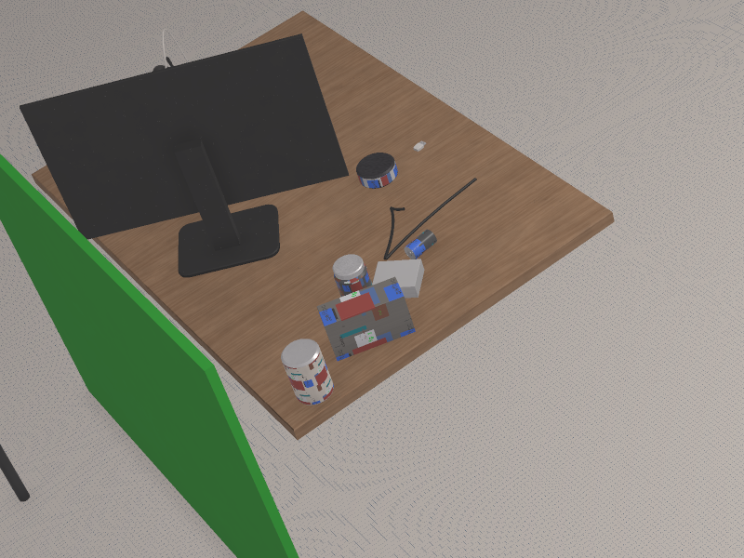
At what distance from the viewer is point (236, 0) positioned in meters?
5.69

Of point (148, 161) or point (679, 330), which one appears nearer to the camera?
point (148, 161)

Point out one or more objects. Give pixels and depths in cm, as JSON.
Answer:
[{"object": "box", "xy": [366, 318], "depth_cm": 332.1}]

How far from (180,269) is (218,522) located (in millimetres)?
604

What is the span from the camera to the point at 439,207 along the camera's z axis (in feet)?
11.87

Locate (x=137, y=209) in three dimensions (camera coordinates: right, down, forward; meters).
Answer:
(-0.485, -0.143, 3.637)

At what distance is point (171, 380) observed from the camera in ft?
11.12

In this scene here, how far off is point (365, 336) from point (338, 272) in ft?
0.44

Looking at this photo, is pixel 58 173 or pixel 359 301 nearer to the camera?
pixel 359 301

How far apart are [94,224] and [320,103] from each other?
0.55m

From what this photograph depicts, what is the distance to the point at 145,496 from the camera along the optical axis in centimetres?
416.7

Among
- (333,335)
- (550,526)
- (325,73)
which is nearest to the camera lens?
(333,335)

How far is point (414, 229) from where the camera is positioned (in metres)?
3.59

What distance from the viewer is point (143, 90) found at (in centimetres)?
344.3

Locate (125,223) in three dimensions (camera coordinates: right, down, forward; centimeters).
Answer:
(-51.3, -11.5, 365.8)

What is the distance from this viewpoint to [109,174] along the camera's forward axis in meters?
3.57

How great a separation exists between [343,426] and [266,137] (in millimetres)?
908

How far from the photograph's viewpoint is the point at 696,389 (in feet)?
13.06
